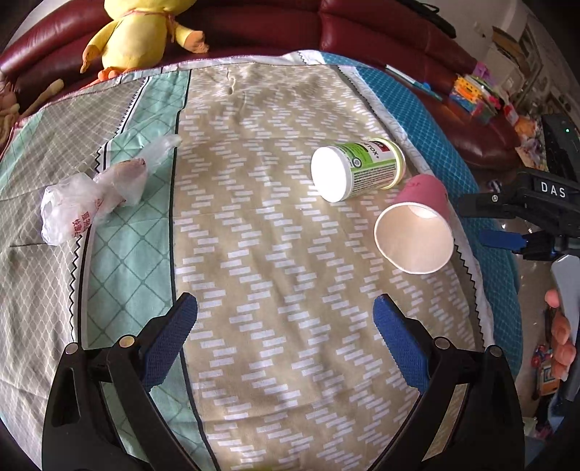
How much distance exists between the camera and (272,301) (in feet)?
0.514

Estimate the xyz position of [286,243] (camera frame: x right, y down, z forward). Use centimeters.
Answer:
(0.2, 0.6, 18.0)

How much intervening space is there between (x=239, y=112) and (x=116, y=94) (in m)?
0.260

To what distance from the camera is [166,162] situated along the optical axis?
0.197 metres

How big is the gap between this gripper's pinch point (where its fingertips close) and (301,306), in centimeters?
3.6

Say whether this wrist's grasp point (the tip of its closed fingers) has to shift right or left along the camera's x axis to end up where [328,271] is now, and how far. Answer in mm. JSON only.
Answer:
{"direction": "right", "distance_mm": 36}

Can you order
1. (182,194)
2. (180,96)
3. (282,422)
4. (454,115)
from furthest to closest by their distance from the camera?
(454,115)
(180,96)
(182,194)
(282,422)

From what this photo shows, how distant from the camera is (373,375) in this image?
0.140 meters

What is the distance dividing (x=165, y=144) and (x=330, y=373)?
242 millimetres

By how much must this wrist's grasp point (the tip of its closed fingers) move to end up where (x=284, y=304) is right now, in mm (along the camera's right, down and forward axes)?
(1, 15, 27)

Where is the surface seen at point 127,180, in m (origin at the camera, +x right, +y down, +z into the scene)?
(-0.128, -0.045, 0.147)

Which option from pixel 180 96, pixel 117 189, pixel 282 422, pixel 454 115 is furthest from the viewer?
pixel 454 115

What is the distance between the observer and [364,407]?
127mm

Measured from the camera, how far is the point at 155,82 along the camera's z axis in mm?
271

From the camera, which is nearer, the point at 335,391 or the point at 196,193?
the point at 335,391

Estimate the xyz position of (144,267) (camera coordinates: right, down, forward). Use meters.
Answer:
(-0.107, 0.024, 0.147)

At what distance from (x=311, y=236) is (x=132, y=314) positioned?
0.518 feet

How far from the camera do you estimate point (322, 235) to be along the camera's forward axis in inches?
7.49

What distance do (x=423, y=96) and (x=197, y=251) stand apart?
104.0 cm

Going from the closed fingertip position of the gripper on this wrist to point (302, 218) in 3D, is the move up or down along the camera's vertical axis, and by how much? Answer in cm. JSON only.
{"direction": "up", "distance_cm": 5.0}

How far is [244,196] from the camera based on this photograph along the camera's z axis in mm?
193

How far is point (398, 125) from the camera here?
30.5cm

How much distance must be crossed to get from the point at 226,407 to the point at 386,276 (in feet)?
0.553

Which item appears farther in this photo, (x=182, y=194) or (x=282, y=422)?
(x=182, y=194)

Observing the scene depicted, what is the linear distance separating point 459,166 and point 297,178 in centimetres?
31.3

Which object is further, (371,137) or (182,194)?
(371,137)

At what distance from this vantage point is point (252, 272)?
6.47 inches
